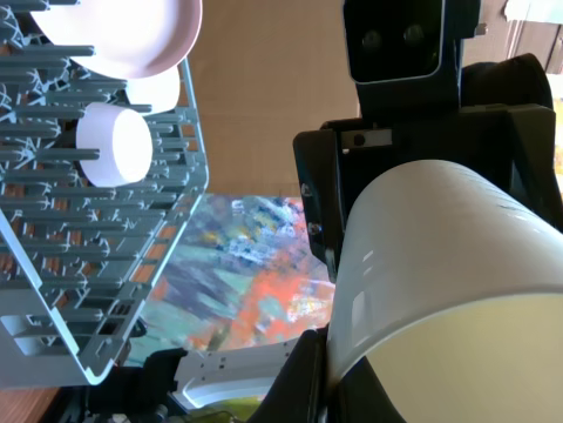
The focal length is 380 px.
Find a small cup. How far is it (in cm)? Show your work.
Pixel: (113, 133)
Edge pixels: (114, 106), (114, 186)
Span in the image = 186 − 106 = 80 px
True span ≈ 10.2 cm
Distance = focal length × true span / span in the image = 380 × 10.2 / 80 = 48.4 cm
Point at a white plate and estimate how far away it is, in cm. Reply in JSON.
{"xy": [140, 31], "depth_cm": 47.0}
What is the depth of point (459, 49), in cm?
17.0
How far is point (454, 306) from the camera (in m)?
0.06
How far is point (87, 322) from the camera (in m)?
0.47
